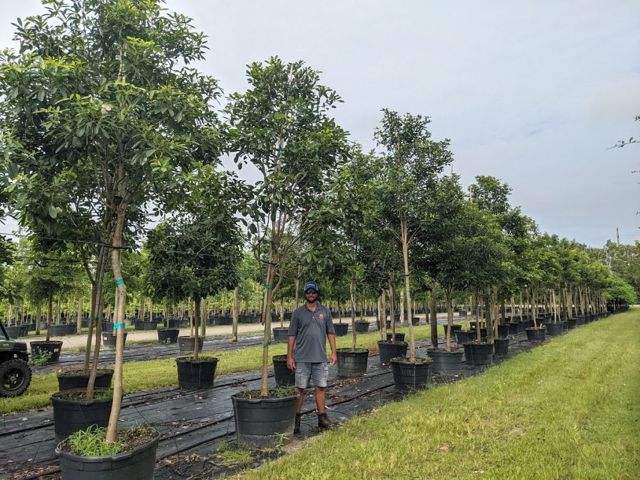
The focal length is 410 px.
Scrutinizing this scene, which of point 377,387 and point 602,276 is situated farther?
point 602,276

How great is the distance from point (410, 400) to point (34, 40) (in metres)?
7.41

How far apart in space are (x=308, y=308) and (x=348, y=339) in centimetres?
1429

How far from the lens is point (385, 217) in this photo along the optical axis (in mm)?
9359

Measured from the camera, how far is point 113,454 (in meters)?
3.57

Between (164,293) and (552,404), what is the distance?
308 inches

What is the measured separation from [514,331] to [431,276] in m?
15.3

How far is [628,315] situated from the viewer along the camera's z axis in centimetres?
4116

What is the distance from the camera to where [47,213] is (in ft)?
12.4

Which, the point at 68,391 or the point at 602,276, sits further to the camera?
the point at 602,276

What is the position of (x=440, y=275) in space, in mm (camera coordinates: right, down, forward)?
(2960, 876, 10172)

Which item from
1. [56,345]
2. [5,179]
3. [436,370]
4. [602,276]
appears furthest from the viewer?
[602,276]

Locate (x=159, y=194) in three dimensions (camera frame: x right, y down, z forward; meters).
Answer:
(-1.75, -0.50, 4.49)

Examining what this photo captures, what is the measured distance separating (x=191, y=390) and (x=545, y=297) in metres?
30.3

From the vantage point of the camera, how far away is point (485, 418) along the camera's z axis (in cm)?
591

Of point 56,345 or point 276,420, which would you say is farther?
point 56,345

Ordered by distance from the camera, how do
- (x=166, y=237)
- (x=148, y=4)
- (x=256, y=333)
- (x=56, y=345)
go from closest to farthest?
(x=148, y=4)
(x=166, y=237)
(x=56, y=345)
(x=256, y=333)

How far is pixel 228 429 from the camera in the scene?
5812 millimetres

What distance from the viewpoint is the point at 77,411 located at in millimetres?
4879

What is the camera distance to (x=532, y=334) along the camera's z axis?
19031mm

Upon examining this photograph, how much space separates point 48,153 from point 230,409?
191 inches

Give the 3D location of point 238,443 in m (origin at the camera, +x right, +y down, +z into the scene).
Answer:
(-1.00, 2.51, 5.08)

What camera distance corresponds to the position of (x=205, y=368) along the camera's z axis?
28.3 feet
